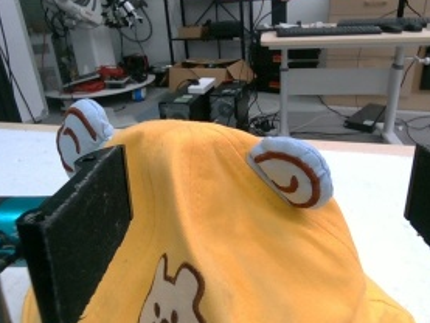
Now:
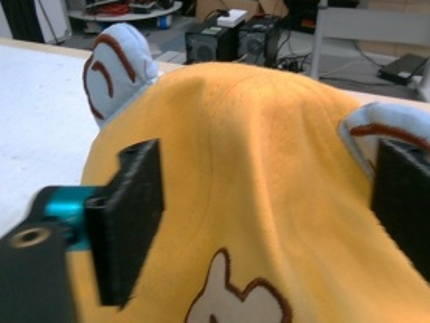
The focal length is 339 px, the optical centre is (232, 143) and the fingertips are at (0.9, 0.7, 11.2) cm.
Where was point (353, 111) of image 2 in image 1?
[254, 145]
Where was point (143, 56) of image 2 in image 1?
[101, 120]
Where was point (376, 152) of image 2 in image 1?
[277, 174]
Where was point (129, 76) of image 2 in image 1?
[91, 136]
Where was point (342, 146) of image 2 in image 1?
[252, 172]
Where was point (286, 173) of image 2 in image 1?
[206, 192]
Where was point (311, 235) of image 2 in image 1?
[233, 240]
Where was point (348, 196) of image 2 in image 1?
[263, 210]
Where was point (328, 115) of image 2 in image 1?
[236, 149]
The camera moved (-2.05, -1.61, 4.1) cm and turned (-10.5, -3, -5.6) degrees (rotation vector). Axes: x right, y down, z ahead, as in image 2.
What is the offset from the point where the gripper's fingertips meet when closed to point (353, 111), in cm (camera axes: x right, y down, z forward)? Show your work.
Match in image 1: (254, 145)
Lens distortion: small
With the camera's turn undone = (254, 145) rotated by (10.5, 3, 5.6) degrees = (275, 85)
Parallax in x = 275 − 353 = -78 px
Pixels from centre = 275 − 232 = 43 px
Depth = (focal length × move right − pixels from centre × move ahead) ÷ parallax = (339 × (-2.05) − 43 × 4.1) ÷ (-78) = (-694.95 − 176.3) ÷ (-78) = -871.25 ÷ (-78) = 11.2 cm
Right of the camera = (x − centre x) × depth ÷ focal length = (353 − 232) × 11.2 ÷ 339 = 4.0 cm
Down from the camera = (y − centre y) × depth ÷ focal length = (111 − 143) × 11.2 ÷ 339 = -1.1 cm
Offset = (right, down, depth) − fingertips = (4.0, -1.1, 11.2) − (0.9, 0.7, 11.2) = (3.1, -1.8, 0.0) cm
Would closing now pinch that exact spot? maybe
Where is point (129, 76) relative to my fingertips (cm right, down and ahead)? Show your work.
Match in image 1: (91, 136)
Lens distortion: small, but there's too little parallax to triangulate reliably
Estimated depth ≈ 14.2 cm
Right of the camera = (x − centre x) × depth ÷ focal length = (129 − 232) × 14.2 ÷ 339 = -4.3 cm
Down from the camera = (y − centre y) × depth ÷ focal length = (76 − 143) × 14.2 ÷ 339 = -2.8 cm
Offset = (right, down, depth) − fingertips = (-4.3, -2.8, 14.2) − (0.9, 0.7, 11.2) = (-5.2, -3.5, 3.0) cm
Would closing now pinch that exact spot? no
